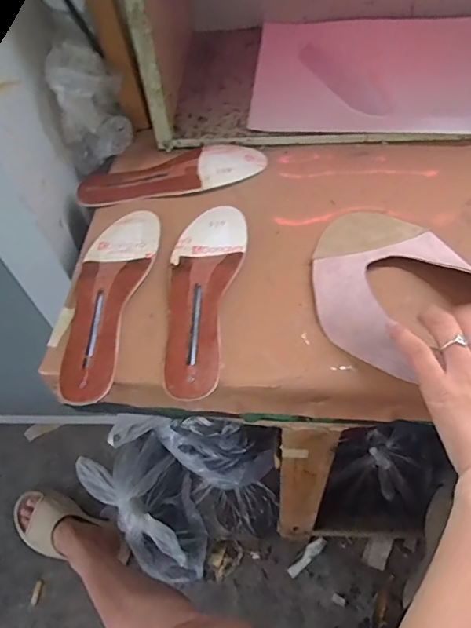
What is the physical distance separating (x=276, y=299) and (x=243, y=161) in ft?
0.69

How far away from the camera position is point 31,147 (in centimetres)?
50.0

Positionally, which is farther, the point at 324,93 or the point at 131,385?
the point at 324,93

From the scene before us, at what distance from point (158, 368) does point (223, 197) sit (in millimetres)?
220

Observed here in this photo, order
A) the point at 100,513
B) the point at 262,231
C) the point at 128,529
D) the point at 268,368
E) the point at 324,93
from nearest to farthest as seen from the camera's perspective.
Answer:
1. the point at 268,368
2. the point at 262,231
3. the point at 324,93
4. the point at 128,529
5. the point at 100,513

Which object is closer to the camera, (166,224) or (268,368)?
(268,368)

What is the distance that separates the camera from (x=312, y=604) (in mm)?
903

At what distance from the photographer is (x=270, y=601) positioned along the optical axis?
0.91 meters

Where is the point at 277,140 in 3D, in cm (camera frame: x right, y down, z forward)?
(5.4, -22.2, 58.3)

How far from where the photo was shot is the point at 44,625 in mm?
903

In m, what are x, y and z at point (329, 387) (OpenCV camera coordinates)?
(0.084, 0.066, 0.409)

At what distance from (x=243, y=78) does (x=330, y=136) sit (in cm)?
17.3

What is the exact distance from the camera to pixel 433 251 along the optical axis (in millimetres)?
463

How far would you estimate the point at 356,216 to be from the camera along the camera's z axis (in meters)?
0.50

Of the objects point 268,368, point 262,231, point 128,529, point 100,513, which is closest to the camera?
point 268,368

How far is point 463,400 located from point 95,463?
85.1cm

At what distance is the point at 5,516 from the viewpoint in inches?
40.00

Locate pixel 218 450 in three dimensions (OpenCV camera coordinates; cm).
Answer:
(-3.1, 24.7, 82.5)

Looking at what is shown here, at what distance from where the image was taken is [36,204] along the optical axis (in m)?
0.51

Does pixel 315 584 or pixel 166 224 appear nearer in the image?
pixel 166 224

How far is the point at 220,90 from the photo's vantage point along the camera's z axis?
65.0cm

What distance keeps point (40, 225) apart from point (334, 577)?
0.86 m

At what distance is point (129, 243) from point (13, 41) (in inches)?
9.37
